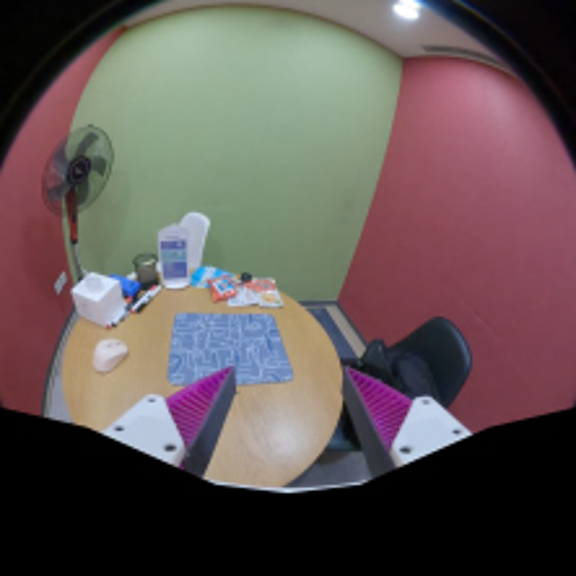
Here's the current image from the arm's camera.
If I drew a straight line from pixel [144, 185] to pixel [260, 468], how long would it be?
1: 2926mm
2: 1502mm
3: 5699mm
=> 2
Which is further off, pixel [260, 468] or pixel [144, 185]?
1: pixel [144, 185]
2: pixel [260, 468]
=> 1
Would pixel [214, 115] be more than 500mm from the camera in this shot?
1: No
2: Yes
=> 2
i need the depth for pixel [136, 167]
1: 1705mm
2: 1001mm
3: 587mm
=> 2
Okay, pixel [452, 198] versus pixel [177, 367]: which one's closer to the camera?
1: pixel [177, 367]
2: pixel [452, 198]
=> 1
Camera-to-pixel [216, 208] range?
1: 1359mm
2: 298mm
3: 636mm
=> 1
